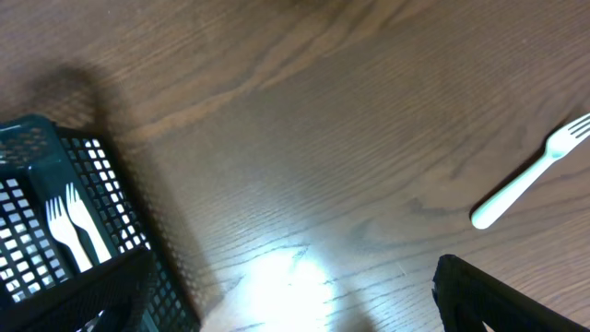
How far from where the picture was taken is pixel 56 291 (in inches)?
2.61

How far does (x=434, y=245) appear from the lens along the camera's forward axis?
336 mm

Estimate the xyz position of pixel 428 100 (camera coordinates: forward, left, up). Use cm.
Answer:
(32.0, -14.6, 6.9)

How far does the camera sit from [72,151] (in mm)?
264

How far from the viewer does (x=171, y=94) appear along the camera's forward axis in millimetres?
328

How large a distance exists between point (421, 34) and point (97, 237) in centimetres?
42.3

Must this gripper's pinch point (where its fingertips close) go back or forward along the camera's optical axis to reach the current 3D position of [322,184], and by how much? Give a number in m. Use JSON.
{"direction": "forward", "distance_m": 0.239}

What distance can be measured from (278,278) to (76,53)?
1.110 feet

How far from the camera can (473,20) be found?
0.310 metres

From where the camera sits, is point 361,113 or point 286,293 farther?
point 286,293

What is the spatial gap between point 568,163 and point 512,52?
0.447ft

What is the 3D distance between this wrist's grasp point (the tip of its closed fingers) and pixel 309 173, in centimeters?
24.0

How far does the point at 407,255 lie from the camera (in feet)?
1.111

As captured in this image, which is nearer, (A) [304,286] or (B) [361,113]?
(B) [361,113]

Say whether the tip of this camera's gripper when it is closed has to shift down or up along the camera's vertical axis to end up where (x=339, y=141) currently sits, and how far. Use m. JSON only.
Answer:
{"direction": "up", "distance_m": 0.060}

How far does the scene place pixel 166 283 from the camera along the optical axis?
0.323 metres

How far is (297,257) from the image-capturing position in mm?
343

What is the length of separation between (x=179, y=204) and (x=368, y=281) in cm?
23.4

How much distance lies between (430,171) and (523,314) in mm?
287

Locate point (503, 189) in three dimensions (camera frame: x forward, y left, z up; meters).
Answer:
(0.323, -0.231, -0.027)

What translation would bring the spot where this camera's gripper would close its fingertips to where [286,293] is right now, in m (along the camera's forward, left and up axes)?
(0.253, 0.007, -0.116)

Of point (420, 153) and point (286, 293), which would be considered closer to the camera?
point (420, 153)

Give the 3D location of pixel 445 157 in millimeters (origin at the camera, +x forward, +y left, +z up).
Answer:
(325, -168, 8)

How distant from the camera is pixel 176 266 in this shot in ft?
1.144
